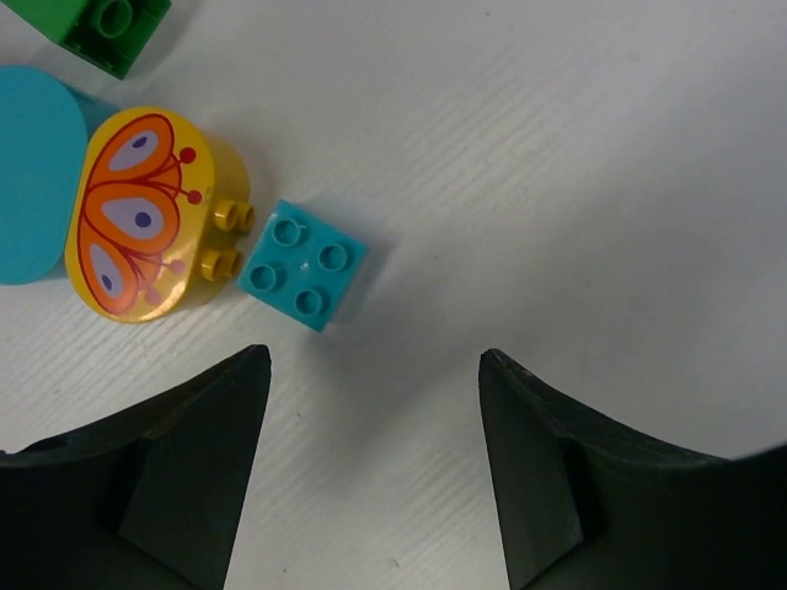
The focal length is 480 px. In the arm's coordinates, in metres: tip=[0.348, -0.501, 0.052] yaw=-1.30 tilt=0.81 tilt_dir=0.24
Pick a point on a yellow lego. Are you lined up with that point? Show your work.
Yellow lego: pixel (162, 209)
Going straight down, the gripper lands at: (371, 346)
Gap right in the image ≈ -0.058 m
Gap up in the image ≈ 0.044 m
Image right, in the arm's axes = (cos(yaw), sin(yaw)) = (cos(-1.30), sin(-1.30)) = (0.267, -0.964)
Image up, in the arm's axes = (-sin(yaw), cos(yaw)) = (0.964, 0.267)
Move = gap right * image right + gap up * image up = -0.058 * (0.267, -0.964) + 0.044 * (0.964, 0.267) = (0.027, 0.068) m
New position = tip + move = (0.348, -0.501) + (0.027, 0.068) = (0.375, -0.433) m
Length of the move = sqrt(0.027^2 + 0.068^2) = 0.073 m
Lined up (within 0.02 m)? 0.073 >= 0.02, so no
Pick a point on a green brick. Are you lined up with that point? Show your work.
Green brick: pixel (107, 31)
Going straight down, the gripper lands at: (371, 346)
Gap right in the image ≈ -0.080 m
Gap up in the image ≈ 0.099 m
Image right, in the arm's axes = (cos(yaw), sin(yaw)) = (cos(-1.30), sin(-1.30)) = (0.267, -0.964)
Image up, in the arm's axes = (-sin(yaw), cos(yaw)) = (0.964, 0.267)
Move = gap right * image right + gap up * image up = -0.080 * (0.267, -0.964) + 0.099 * (0.964, 0.267) = (0.074, 0.104) m
New position = tip + move = (0.348, -0.501) + (0.074, 0.104) = (0.422, -0.397) m
Length of the move = sqrt(0.074^2 + 0.104^2) = 0.128 m
Lined up (within 0.02 m)? 0.128 >= 0.02, so no
